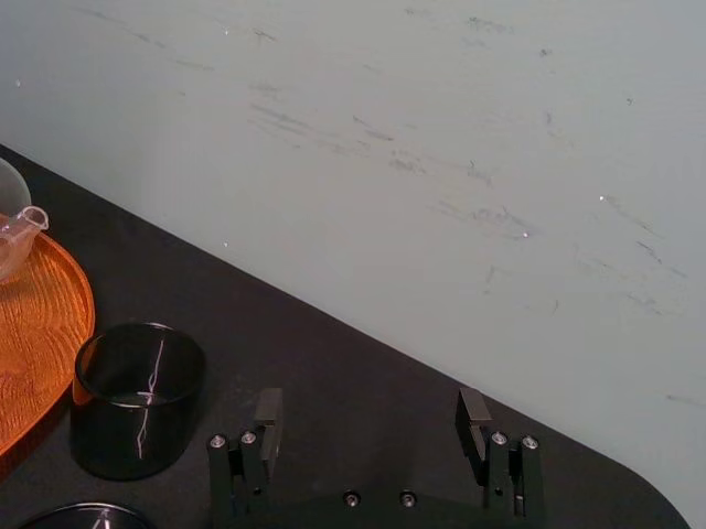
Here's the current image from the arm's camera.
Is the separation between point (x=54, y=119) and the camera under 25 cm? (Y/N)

N.

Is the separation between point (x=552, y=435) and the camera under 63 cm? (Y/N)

Y.

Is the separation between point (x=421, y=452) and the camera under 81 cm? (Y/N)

Y.

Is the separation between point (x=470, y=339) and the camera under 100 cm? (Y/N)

Y.

